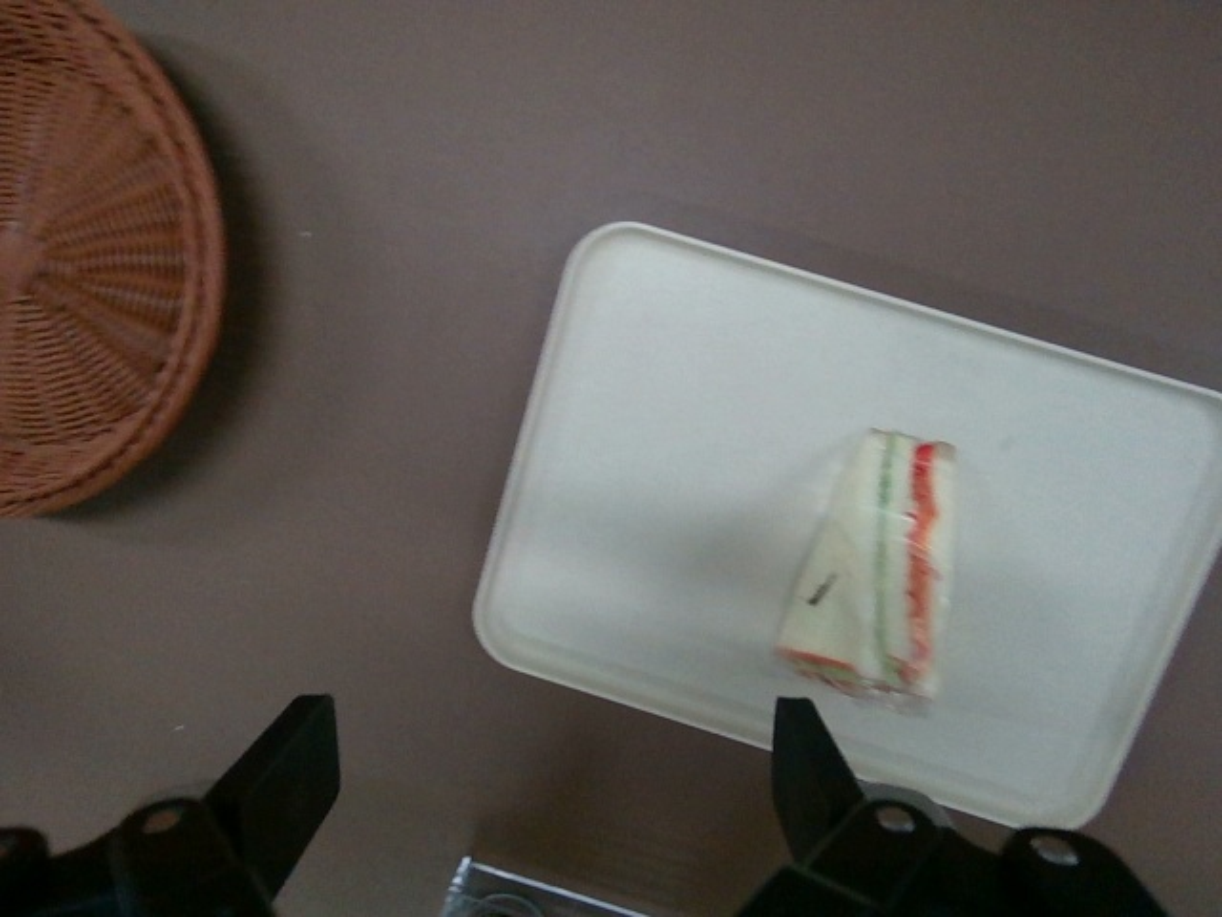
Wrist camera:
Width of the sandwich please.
75mm

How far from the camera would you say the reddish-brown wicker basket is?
425mm

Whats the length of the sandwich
150mm

